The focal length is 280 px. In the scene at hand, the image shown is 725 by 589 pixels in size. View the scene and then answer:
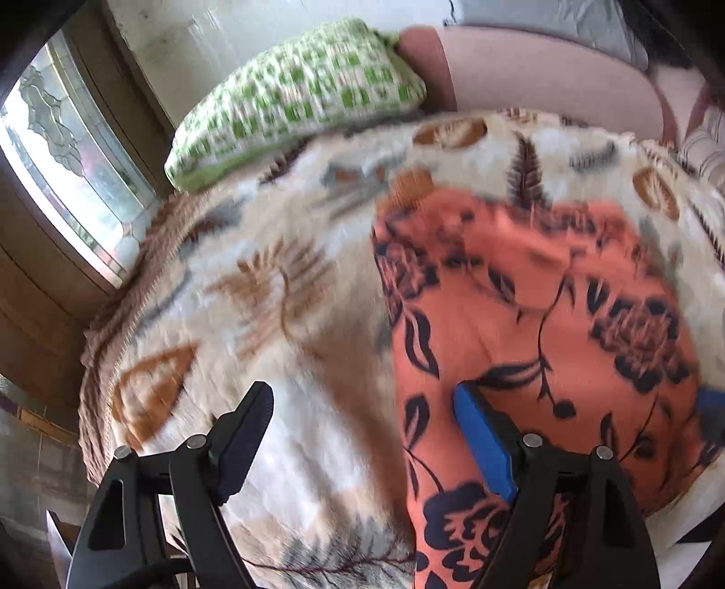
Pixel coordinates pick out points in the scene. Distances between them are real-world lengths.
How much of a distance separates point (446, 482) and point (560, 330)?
94 millimetres

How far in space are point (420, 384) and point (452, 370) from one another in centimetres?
1.5

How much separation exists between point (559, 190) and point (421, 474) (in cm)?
33.9

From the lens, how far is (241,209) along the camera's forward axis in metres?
0.370

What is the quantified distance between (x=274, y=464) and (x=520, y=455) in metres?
0.149

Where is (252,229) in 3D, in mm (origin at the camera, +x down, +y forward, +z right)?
(-105, 326, -138)

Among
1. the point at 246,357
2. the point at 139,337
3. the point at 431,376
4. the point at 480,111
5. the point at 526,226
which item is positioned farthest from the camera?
the point at 480,111

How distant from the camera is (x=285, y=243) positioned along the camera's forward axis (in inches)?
11.25

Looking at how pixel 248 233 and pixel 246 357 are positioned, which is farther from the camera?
pixel 248 233

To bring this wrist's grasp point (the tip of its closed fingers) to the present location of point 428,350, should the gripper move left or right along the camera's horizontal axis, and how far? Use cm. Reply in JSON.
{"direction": "right", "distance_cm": 3.1}

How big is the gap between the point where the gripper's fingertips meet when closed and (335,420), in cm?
3.9

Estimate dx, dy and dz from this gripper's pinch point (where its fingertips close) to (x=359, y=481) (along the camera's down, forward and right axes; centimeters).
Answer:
(6.1, 0.6, -0.1)

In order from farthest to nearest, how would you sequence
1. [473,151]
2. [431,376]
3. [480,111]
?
[480,111], [473,151], [431,376]

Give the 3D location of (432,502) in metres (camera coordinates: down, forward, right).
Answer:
(0.076, 0.090, 0.028)

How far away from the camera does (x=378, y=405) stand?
0.549 ft

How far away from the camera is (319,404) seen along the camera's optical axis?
0.513 feet

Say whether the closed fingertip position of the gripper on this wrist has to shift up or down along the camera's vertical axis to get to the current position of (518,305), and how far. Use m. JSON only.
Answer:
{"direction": "up", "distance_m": 0.038}

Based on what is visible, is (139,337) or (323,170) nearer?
(139,337)

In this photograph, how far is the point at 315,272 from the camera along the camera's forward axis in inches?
9.69

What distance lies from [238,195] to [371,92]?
0.283m

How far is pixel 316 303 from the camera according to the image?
21.6 centimetres

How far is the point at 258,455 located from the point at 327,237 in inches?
8.29

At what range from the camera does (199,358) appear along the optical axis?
0.741 ft

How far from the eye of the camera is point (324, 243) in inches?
10.66

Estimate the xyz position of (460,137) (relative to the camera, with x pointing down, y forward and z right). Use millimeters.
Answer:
(-275, 355, 155)

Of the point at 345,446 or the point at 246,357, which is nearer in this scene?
the point at 345,446

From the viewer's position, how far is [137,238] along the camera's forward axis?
26.72 inches
